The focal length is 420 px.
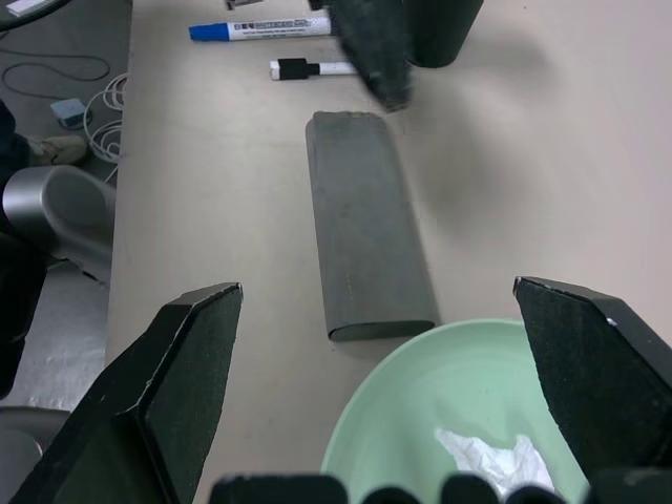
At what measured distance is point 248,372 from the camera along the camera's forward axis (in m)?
0.20

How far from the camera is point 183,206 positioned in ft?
0.80

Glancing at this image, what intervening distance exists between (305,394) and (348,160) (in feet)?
0.46

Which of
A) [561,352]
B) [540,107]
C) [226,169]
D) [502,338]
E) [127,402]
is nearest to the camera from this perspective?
[127,402]

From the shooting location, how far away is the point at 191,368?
0.07m

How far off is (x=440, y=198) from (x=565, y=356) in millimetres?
193

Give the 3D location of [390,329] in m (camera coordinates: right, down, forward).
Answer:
(0.031, 0.039, 0.214)

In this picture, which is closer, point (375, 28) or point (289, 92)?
point (375, 28)

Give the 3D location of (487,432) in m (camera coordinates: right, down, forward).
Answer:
(0.077, 0.087, 0.201)

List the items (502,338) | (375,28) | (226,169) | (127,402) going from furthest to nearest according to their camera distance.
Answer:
1. (226,169)
2. (502,338)
3. (375,28)
4. (127,402)

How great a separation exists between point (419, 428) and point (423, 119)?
0.692ft

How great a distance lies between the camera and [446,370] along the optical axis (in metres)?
0.20

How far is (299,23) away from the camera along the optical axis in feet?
1.07

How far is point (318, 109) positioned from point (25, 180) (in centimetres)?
25.4

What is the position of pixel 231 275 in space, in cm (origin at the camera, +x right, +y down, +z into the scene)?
(-5.4, 1.2, 22.6)

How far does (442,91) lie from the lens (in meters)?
0.32

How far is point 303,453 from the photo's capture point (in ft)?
0.61

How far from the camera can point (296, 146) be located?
273mm

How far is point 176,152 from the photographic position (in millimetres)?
260

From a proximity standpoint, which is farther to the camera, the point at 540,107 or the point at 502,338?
the point at 540,107

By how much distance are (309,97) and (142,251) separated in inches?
6.23

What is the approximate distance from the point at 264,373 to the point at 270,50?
9.57 inches

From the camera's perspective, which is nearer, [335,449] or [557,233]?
[335,449]
